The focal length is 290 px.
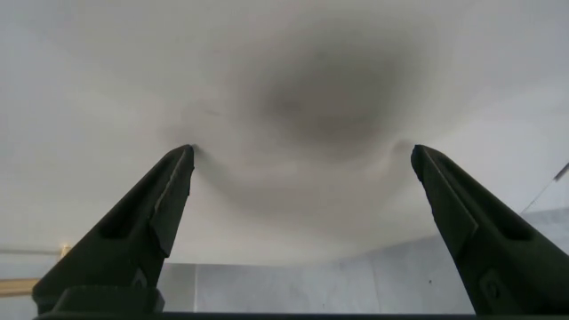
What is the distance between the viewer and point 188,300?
0.85m

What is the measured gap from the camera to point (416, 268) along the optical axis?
62.8 centimetres

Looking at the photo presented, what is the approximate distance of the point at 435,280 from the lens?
23.69 inches

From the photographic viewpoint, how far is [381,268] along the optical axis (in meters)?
0.67

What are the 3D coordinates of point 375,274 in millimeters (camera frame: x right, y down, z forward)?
(213, 265, 667)

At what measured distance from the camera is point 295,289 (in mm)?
760

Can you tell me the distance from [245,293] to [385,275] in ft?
1.33

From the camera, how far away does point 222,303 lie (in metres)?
0.87

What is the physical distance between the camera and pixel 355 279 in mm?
687

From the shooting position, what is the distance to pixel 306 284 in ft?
2.45

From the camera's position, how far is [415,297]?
0.61 meters

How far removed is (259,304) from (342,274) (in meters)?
0.26

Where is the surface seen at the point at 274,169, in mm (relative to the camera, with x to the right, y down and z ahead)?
(-6, 6, 182)

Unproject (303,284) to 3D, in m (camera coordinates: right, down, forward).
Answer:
(0.052, 0.326, 0.752)
